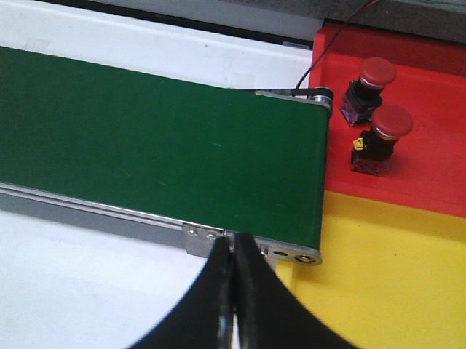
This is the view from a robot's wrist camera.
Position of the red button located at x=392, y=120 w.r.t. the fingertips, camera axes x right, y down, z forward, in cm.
(14.9, -7.5, 22.4)

